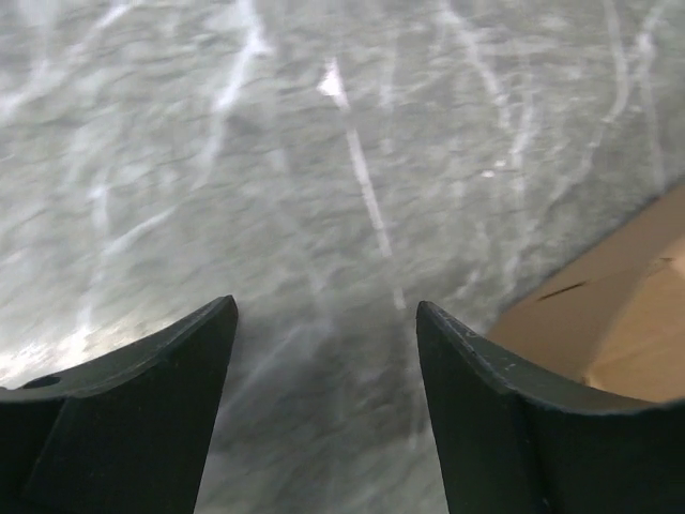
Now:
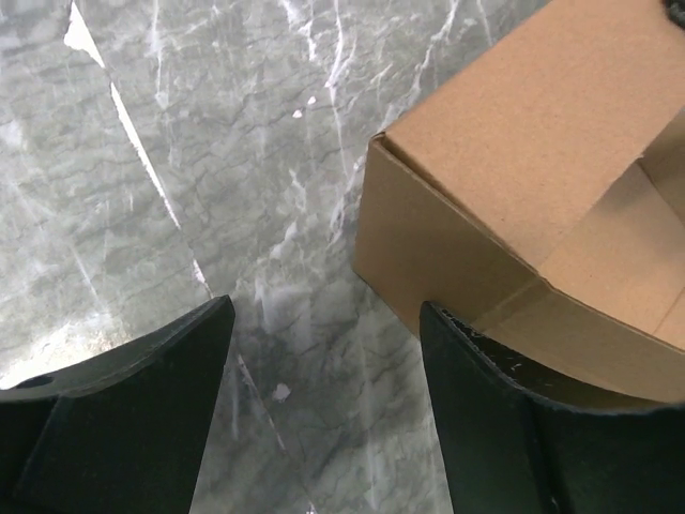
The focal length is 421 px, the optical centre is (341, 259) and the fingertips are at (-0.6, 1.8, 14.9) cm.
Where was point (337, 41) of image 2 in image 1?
[527, 113]
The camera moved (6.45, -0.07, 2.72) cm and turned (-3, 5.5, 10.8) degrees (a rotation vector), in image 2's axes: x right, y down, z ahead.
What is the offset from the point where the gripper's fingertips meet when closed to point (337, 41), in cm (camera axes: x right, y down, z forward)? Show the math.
Same point in image 1: (527, 113)
Lens distortion: small
Corrected for the turn = (527, 113) rotated by (3, -5.5, -10.8) degrees = (452, 65)
Parallax in x = 452 - 337 = 115 px
Pixels from centre = 452 - 341 = 111 px
Depth = (focal length × move right - pixels from centre × move ahead) / parallax = (421 × 6.45 - 111 × 2.72) / 115 = (2715.45 - 301.92) / 115 = 2413.53 / 115 = 21.0 cm
Right of the camera = (x - centre x) × depth / focal length = (337 - 341) × 21.0 / 421 = -0.2 cm
Down from the camera = (y - centre y) × depth / focal length = (41 - 259) × 21.0 / 421 = -10.9 cm
From the fingertips = (right, down, depth) - fingertips = (-0.2, -10.9, 21.0) - (-0.6, 1.8, 14.9) = (0.4, -12.7, 6.1) cm
Is that point where the fingertips would close? no
